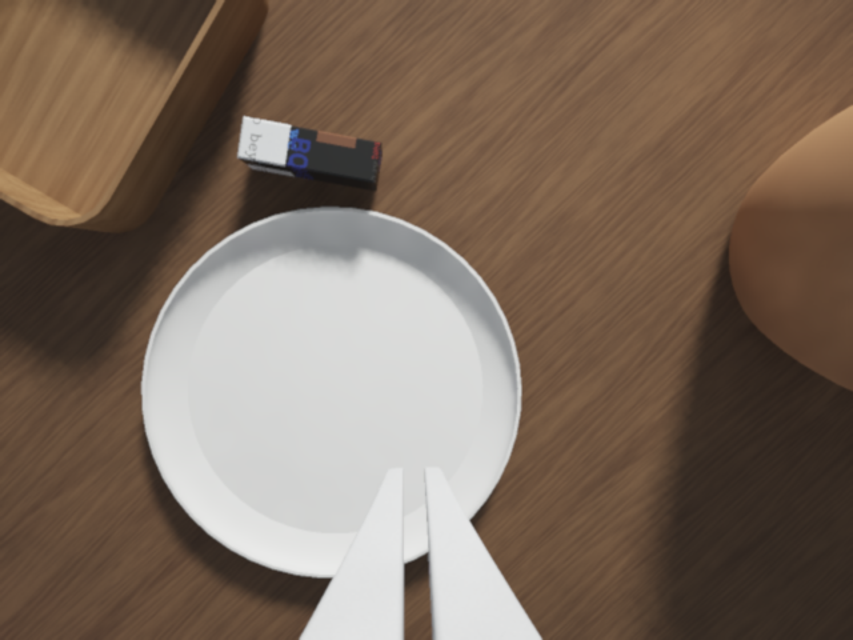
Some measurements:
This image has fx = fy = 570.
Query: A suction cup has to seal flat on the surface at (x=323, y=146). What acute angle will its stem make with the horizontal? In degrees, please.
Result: 90
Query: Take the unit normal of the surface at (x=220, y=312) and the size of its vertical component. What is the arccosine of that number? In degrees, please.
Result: 0
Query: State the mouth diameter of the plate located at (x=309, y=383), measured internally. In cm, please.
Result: 16.9
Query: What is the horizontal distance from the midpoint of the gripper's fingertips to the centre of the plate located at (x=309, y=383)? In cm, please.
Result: 3.2
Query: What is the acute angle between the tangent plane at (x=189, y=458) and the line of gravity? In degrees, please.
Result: 66
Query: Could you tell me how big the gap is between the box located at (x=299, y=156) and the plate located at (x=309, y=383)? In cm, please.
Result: 1.1
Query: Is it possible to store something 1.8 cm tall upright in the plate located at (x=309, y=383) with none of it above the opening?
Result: no
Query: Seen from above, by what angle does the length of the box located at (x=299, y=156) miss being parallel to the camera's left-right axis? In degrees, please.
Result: 10
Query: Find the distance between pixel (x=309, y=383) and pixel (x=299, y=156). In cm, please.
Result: 10.3
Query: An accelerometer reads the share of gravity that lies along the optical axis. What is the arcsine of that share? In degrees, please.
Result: 84
